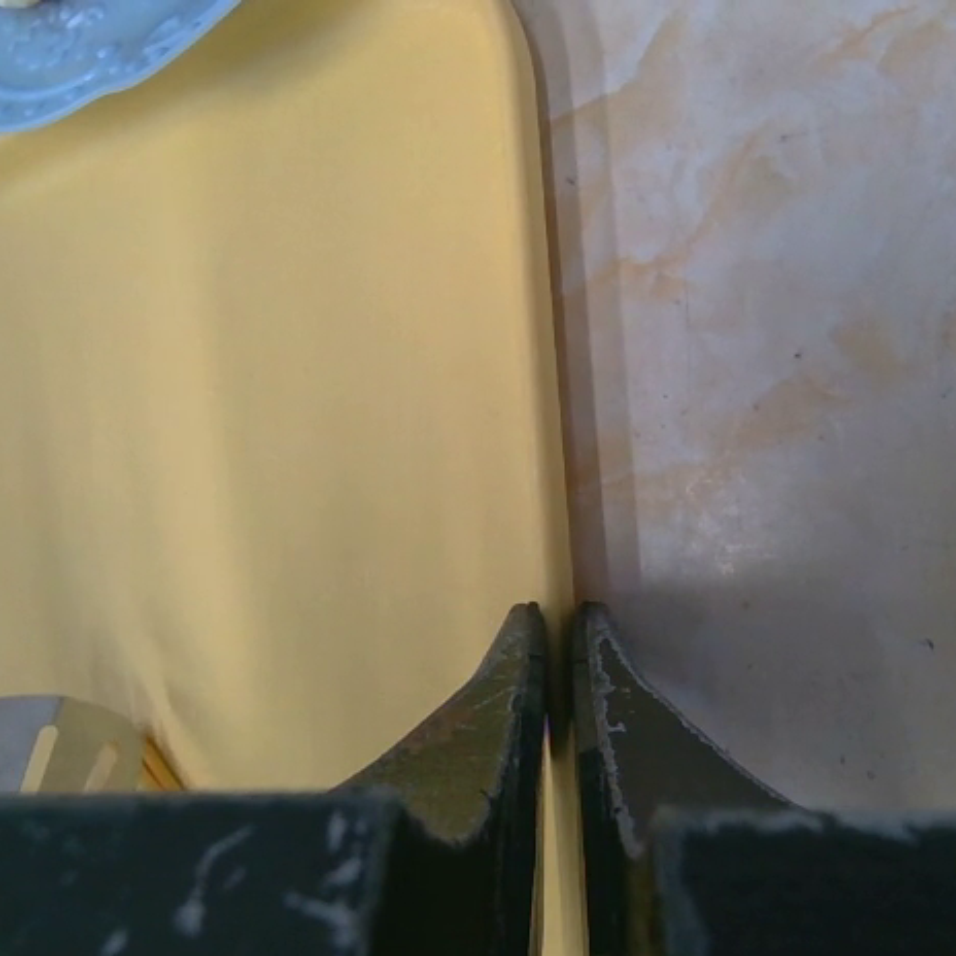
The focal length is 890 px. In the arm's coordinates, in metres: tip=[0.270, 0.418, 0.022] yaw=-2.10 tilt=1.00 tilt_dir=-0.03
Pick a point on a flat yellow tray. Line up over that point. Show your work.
Flat yellow tray: at (192, 413)
Going straight down, the gripper lands at: (582, 620)
Offset right in the image ≈ -0.107 m
Offset up in the image ≈ 0.038 m
Image right, in the arm's axes = (cos(yaw), sin(yaw)) = (cos(-2.10), sin(-2.10)) = (-0.505, -0.863)
Image up, in the arm's axes = (-sin(yaw), cos(yaw)) = (0.863, -0.505)
Move = offset right × image right + offset up × image up = -0.107 × (-0.505, -0.863) + 0.038 × (0.863, -0.505) = (0.087, 0.073) m
Goal = tip + move = (0.270, 0.418) + (0.087, 0.073) = (0.357, 0.491) m
Length of the move = √(0.087² + 0.073²) = 0.114 m
Lined up already (within 0.02 m)? 0.114 ≥ 0.02, so no
